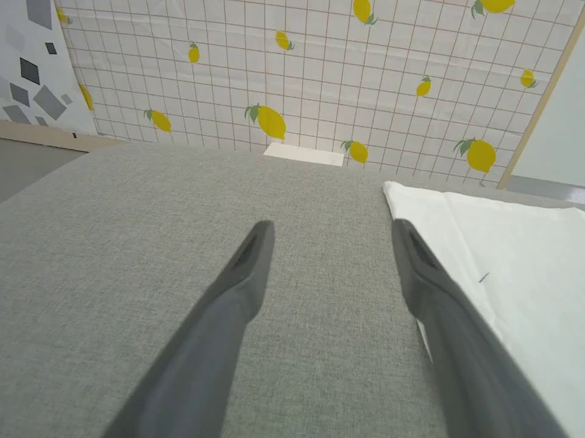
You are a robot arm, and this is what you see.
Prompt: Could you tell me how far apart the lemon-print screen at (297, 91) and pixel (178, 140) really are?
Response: 39.3 cm.

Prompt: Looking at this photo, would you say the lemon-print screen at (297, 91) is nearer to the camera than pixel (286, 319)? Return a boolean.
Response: False

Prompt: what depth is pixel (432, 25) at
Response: 59.8 cm.

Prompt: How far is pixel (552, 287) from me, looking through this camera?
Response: 20.0 cm.

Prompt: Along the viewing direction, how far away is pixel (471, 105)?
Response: 67.2 cm.

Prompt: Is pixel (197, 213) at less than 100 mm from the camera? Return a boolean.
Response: False

